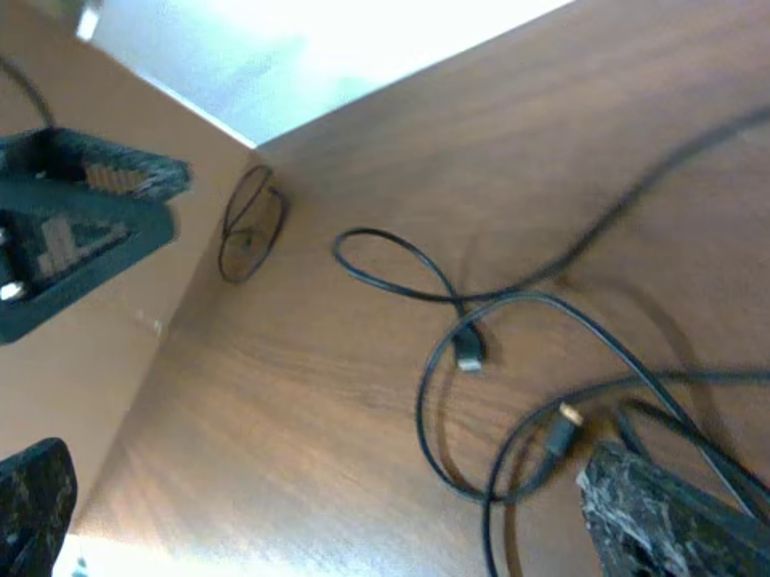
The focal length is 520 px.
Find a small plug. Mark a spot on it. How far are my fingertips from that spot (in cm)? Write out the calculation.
Where the fingertips would meet: pixel (330, 477), depth: about 9.5 cm
Small plug: pixel (469, 343), depth: about 38.2 cm
Forward = object depth - fingertip depth = 38.2 - 9.5 = 28.7 cm
Right of the fingertips: about 10.1 cm
Down from the fingertips: about 0.7 cm
Straight-line distance = sqrt(forward^2 + right^2 + down^2) = sqrt(28.7^2 + 10.1^2 + 0.7^2) = 30.4 cm
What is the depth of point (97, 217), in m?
0.196
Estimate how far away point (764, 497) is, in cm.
22.6
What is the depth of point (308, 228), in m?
0.714
